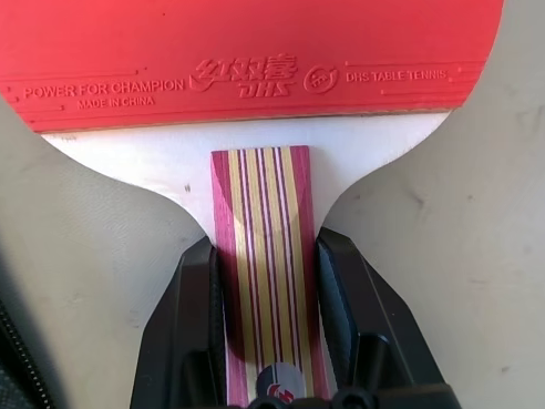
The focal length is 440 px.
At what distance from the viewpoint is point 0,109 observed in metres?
0.124

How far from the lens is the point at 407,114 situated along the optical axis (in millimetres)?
123

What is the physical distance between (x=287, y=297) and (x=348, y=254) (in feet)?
0.065

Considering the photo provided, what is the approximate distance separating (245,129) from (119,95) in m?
0.034

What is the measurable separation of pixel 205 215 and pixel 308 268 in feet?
0.101

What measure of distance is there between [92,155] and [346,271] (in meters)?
0.072

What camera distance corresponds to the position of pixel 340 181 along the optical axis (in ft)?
0.398

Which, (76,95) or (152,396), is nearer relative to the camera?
(152,396)

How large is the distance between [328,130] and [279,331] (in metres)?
0.056

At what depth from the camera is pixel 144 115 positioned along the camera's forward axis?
113 millimetres

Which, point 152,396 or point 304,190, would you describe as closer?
point 152,396

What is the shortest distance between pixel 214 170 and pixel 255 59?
0.031m

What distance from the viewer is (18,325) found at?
0.128m

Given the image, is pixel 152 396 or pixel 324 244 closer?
pixel 152 396

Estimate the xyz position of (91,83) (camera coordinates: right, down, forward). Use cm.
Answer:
(-4.7, -3.1, 11.1)

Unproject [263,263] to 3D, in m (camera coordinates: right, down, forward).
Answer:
(-0.003, 0.015, 0.112)

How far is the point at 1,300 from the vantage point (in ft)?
0.415

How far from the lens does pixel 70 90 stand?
0.111 metres

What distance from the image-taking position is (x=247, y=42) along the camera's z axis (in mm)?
112

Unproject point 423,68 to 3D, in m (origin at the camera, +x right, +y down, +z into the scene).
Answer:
(0.041, -0.037, 0.118)

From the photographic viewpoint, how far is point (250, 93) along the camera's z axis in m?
0.115
